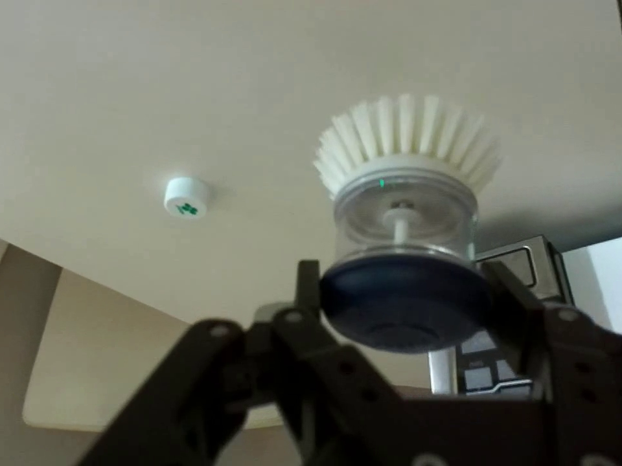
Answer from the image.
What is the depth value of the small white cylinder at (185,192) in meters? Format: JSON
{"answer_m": 0.319}

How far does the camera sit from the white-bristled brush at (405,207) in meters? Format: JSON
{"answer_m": 0.161}

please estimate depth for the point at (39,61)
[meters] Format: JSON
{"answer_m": 0.246}

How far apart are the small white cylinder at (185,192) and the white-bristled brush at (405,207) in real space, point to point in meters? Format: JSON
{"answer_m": 0.196}

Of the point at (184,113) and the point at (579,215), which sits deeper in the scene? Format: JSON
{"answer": "point at (579,215)"}

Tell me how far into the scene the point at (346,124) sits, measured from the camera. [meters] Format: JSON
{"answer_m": 0.182}

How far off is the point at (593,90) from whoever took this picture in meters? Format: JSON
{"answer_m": 0.244}

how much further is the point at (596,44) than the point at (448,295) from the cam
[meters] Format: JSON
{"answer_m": 0.082}

